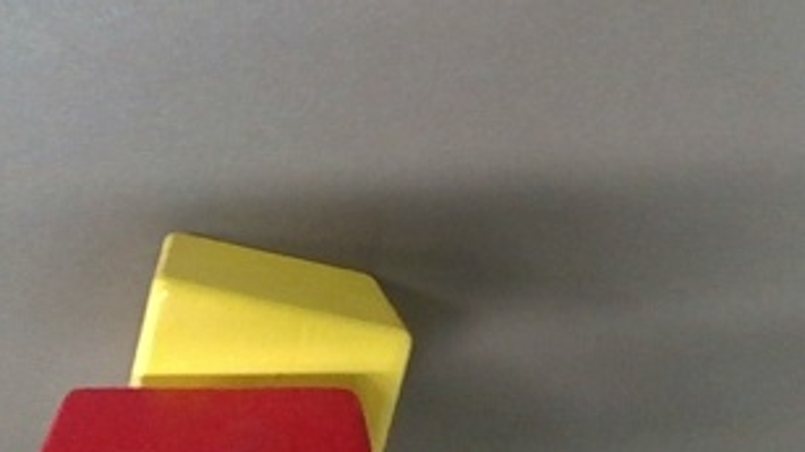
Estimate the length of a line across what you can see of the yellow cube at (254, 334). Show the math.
Physical size ~ 4.8 cm
Opposite edges: (148, 303), (403, 378)
Apparent size = sqrt((403 - 148)**2 + (378 - 303)**2) = 266 px
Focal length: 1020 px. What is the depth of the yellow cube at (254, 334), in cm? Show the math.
Distance = focal length * physical size / apparent size = 1020 * 4.8 / 266 = 18.4 cm
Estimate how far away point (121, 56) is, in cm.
22.0
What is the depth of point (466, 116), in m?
0.226
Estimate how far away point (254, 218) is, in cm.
22.8
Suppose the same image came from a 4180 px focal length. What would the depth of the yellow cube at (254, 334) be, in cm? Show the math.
Distance = focal length * physical size / apparent size = 4180 * 4.8 / 266 = 75.4 cm
